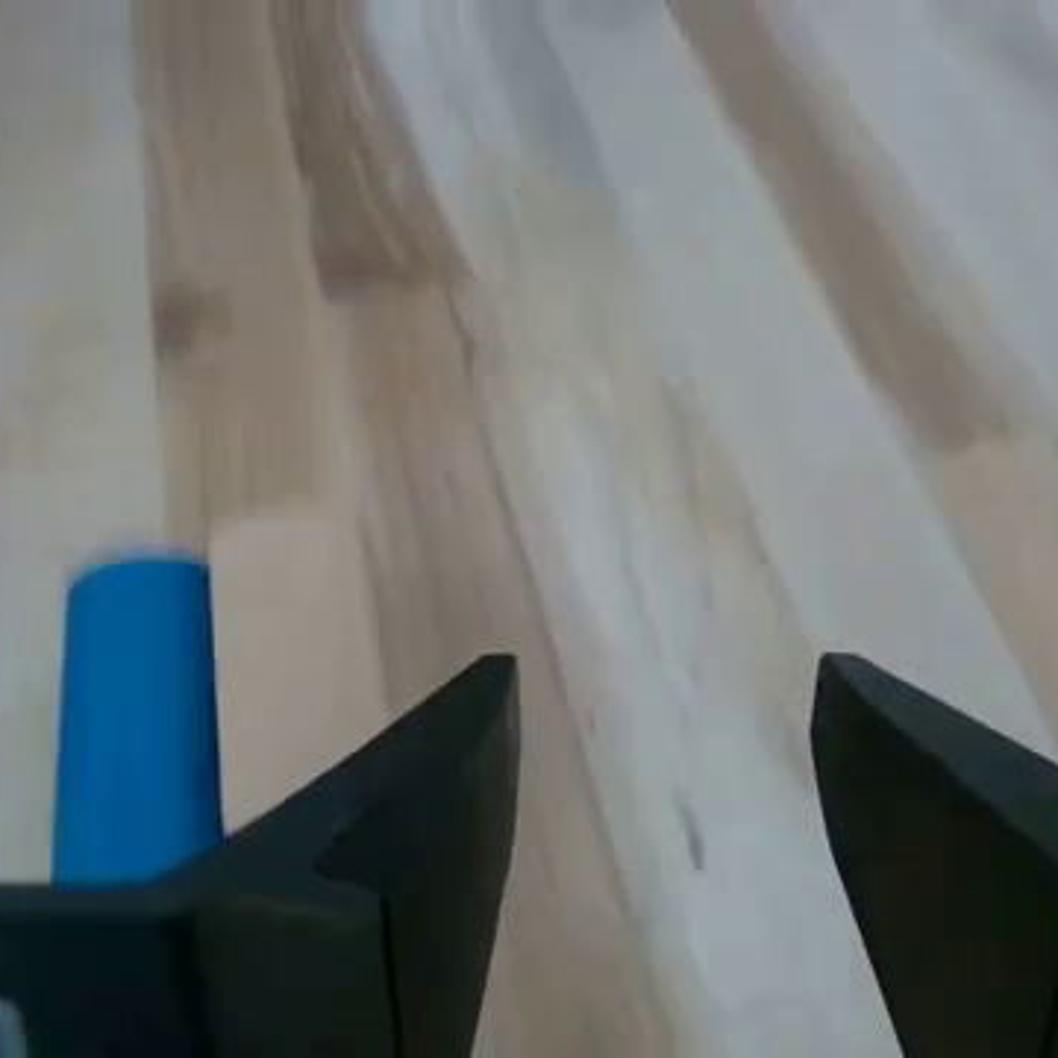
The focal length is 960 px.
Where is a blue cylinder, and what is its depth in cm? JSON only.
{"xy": [139, 765], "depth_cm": 16.1}
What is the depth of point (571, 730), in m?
0.20
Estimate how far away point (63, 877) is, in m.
0.15
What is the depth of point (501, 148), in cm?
28.5
